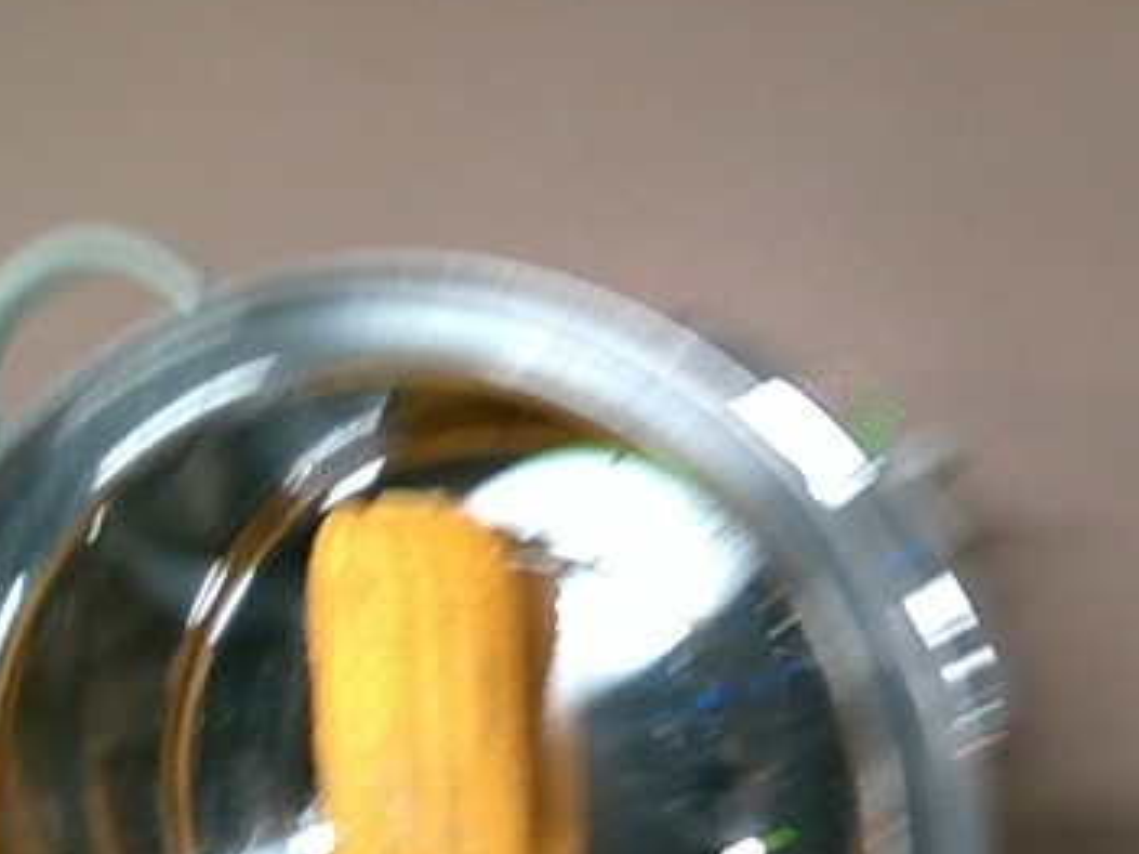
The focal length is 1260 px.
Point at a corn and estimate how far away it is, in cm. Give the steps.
Location: (426, 651)
Edge pixels: (332, 818), (537, 818)
Size in the image = 537 - 332 = 205 px
True size: about 4.6 cm
Distance from the camera = focal length * true size / size in the image = 1260 * 4.6 / 205 = 28.3 cm
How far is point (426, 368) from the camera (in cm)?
26.2
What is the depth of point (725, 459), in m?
0.243
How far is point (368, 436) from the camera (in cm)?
30.2
